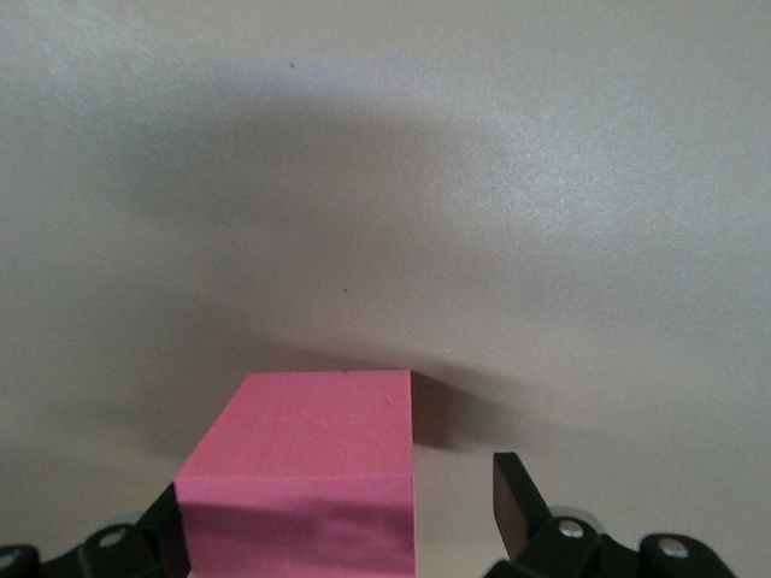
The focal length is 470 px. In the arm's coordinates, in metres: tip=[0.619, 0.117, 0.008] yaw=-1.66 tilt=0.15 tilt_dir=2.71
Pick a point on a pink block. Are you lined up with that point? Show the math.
Pink block: at (295, 484)
Going straight down, the gripper lands at: (357, 460)
Offset right in the image ≈ -0.010 m
Offset up in the image ≈ 0.025 m (measured parallel to the ground, though from here the point appears below the landing spot)
Image right, in the arm's axes = (cos(yaw), sin(yaw)) = (cos(-1.66), sin(-1.66)) = (-0.089, -0.996)
Image up, in the arm's axes = (-sin(yaw), cos(yaw)) = (0.996, -0.089)
Move = offset right · image right + offset up · image up = -0.010 · (-0.089, -0.996) + 0.025 · (0.996, -0.089) = (0.026, 0.008) m
New position = tip + move = (0.619, 0.117) + (0.026, 0.008) = (0.645, 0.125) m
Distance to move = √(0.026² + 0.008²) = 0.027 m
Lined up (within 0.02 m)? 0.027 ≥ 0.02, so no
